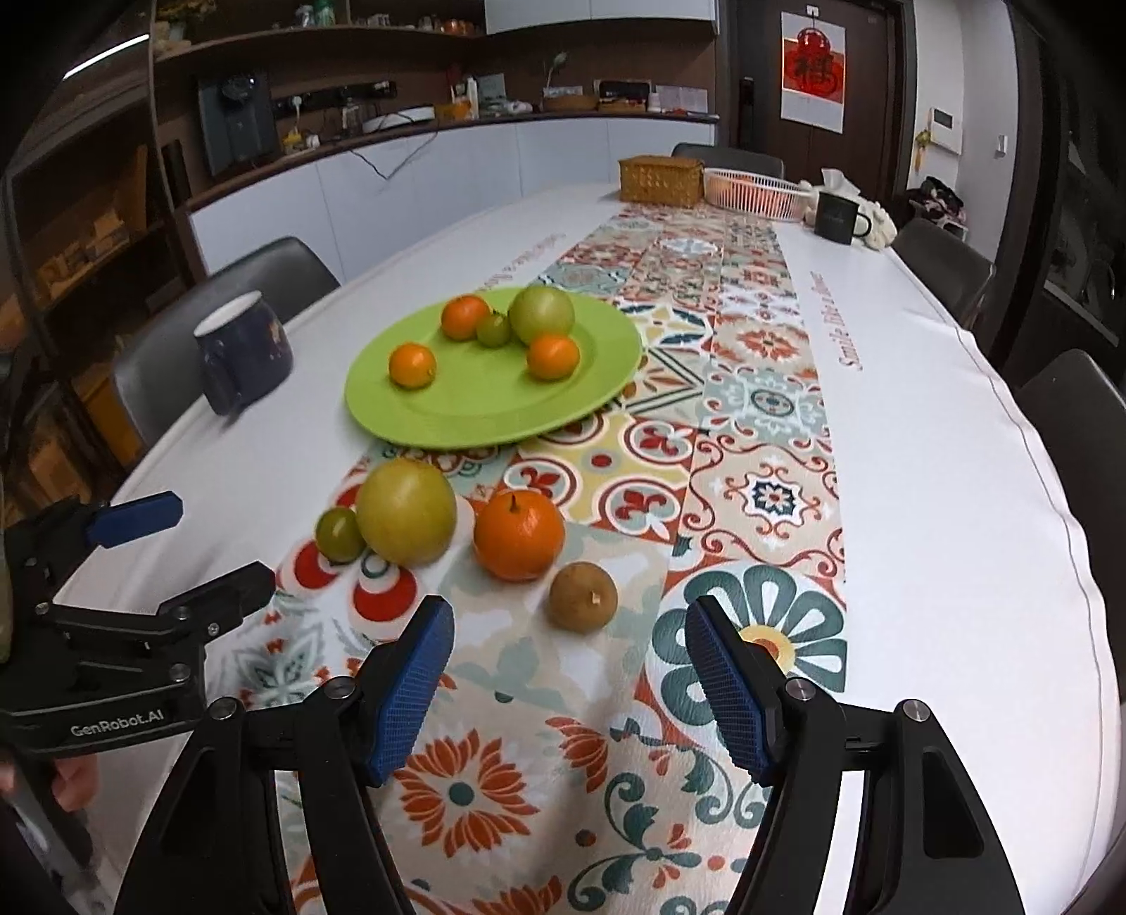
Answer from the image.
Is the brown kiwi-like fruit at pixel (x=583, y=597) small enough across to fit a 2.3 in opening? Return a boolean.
true
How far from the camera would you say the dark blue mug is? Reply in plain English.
The camera is separated from the dark blue mug by 11.4 in.
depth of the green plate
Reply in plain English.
From the lens, the green plate is about 10.7 in away.
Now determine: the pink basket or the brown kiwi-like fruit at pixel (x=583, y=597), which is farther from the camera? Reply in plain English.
As for the pink basket and the brown kiwi-like fruit at pixel (x=583, y=597), the farther away is the pink basket.
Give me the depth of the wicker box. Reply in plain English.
The distance from the camera to the wicker box is 27.9 in.
